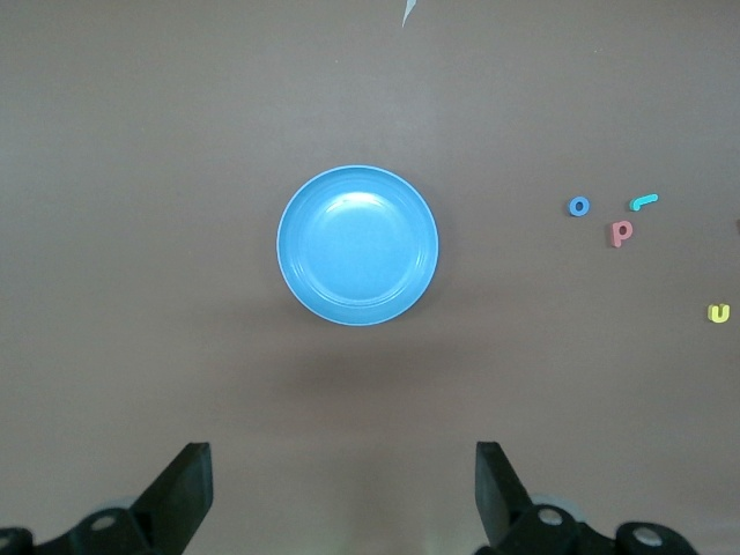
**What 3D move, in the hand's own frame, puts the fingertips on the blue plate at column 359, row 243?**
0.9 centimetres left / 7.6 centimetres up / 40.8 centimetres forward

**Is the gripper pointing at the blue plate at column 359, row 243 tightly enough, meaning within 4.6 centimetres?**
No

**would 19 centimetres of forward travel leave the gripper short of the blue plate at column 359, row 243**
Yes

